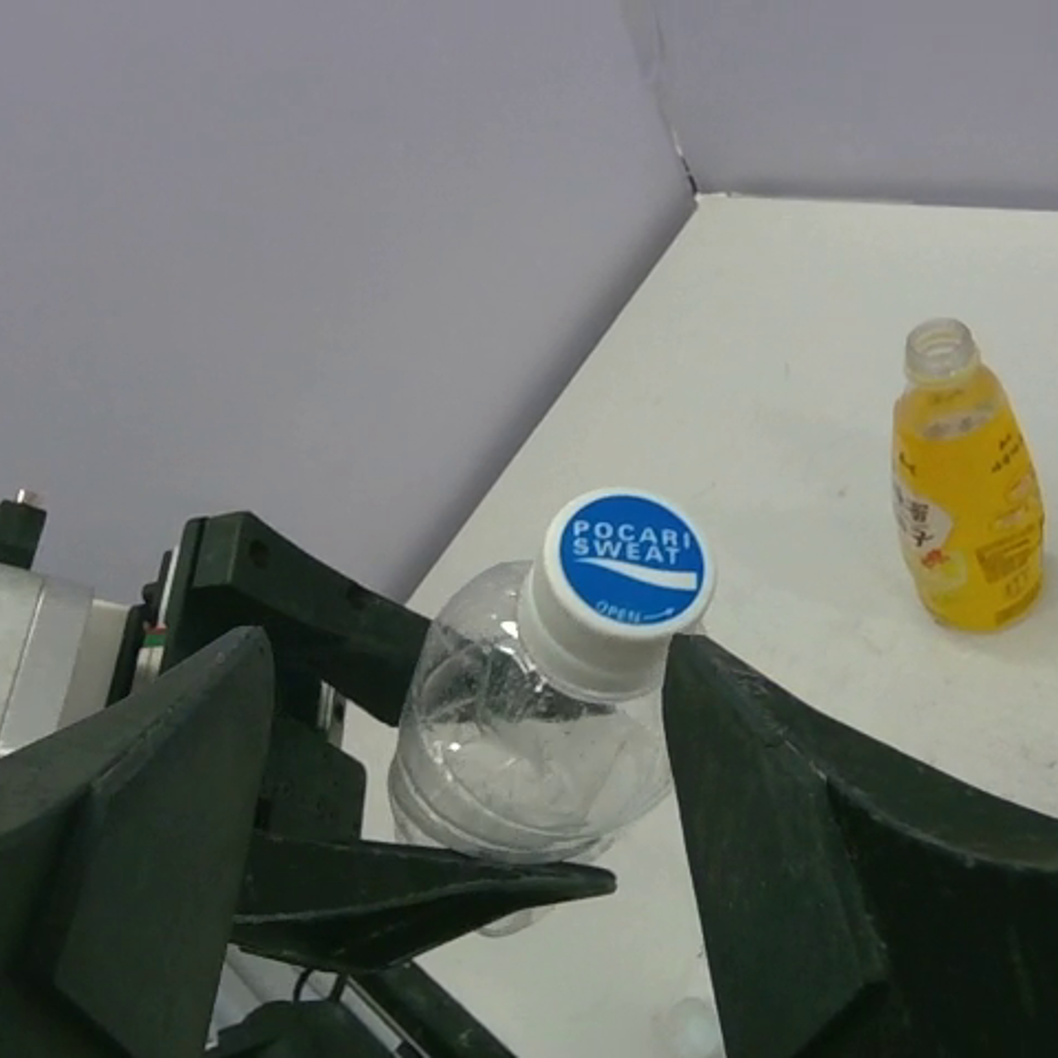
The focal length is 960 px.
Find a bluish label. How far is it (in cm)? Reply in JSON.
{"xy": [631, 549], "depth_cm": 15.7}
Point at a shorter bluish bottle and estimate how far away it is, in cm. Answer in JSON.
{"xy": [527, 772], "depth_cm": 20.3}
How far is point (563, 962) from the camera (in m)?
0.568
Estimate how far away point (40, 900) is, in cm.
7.1
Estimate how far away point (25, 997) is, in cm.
6.9
